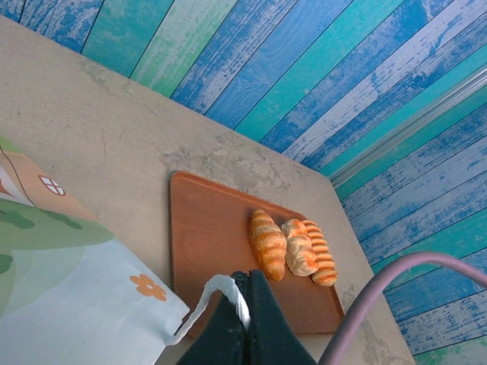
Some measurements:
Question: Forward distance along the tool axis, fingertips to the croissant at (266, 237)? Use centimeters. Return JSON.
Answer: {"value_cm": 35}

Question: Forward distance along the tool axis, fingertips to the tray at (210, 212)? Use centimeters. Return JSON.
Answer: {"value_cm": 36}

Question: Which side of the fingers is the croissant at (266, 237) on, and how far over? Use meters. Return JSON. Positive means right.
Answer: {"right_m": 0.04}

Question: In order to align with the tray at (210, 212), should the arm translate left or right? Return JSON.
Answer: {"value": "left"}

